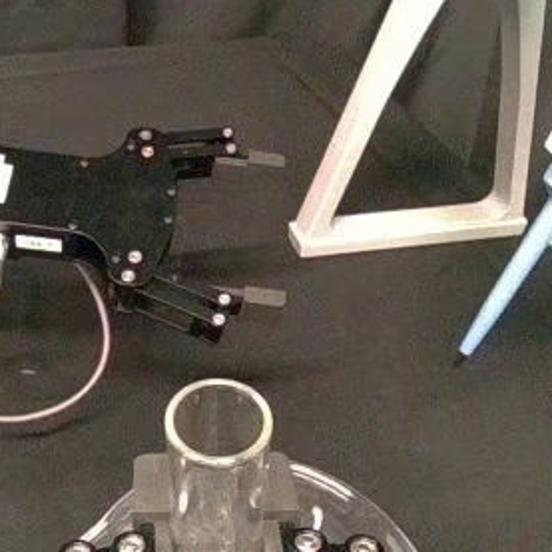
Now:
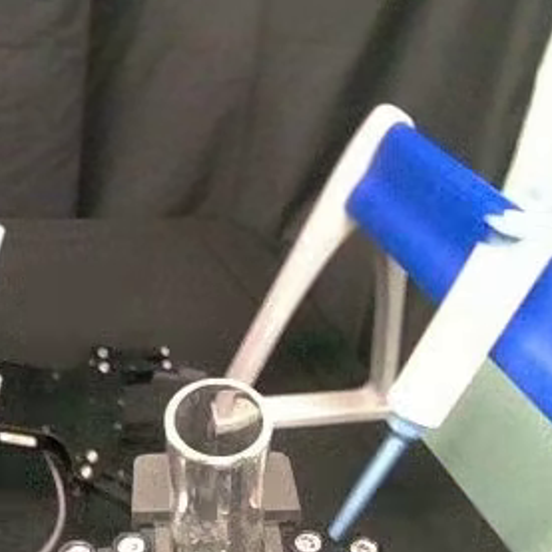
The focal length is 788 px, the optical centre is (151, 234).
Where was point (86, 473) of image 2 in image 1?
[129, 277]
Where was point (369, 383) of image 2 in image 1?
[492, 192]
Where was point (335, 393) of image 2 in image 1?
[446, 207]
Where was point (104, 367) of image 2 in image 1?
[148, 151]
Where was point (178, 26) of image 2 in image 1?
out of view
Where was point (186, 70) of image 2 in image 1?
out of view
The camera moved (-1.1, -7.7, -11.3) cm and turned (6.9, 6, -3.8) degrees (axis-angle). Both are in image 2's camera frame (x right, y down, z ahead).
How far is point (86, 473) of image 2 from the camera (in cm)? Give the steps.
Match in image 1: (129, 277)
Lens distortion: small
With the camera's turn undone = (129, 277) rotated by (-6.9, -6, 3.8) degrees = (39, 370)
Shift in y = 370 − 473 = -103 px
Pixels from centre = 370 − 234 = 136 px
Depth = (focal length × move down − pixels from centre × move ahead) ÷ shift = (788 × (-7.7) − 136 × (-11.3)) ÷ (-103) = (-6067.6 − (-1536.8)) ÷ (-103) = -4530.8 ÷ (-103) = 44.0 cm
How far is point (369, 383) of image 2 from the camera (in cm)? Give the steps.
Match in image 1: (492, 192)
Lens distortion: small
With the camera's turn undone = (492, 192) rotated by (-6.9, -6, 3.8) degrees = (397, 306)
Shift in y = 306 − 383 = -77 px
Pixels from centre = 306 − 234 = 72 px
Depth = (focal length × move down − pixels from centre × move ahead) ÷ shift = (788 × (-7.7) − 72 × (-11.3)) ÷ (-77) = (-6067.6 − (-813.6)) ÷ (-77) = -5254 ÷ (-77) = 68.2 cm
